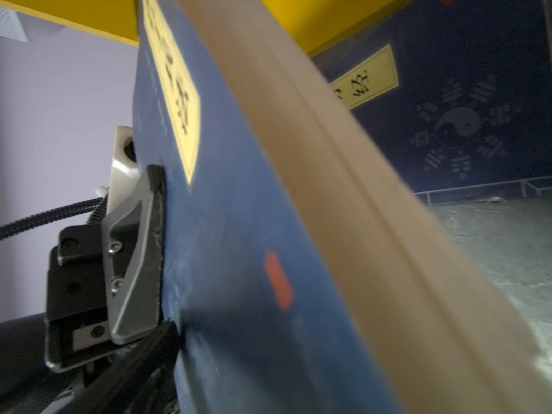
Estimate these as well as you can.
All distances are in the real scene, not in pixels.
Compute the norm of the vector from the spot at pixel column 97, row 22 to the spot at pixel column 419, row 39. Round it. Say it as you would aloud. twenty-eight centimetres
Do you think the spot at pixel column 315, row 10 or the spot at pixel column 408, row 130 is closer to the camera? the spot at pixel column 408, row 130
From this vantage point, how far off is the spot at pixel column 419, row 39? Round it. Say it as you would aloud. fifteen centimetres
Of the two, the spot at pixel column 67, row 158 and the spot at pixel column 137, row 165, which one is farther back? the spot at pixel column 67, row 158
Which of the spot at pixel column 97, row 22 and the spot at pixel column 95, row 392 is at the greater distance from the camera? the spot at pixel column 97, row 22
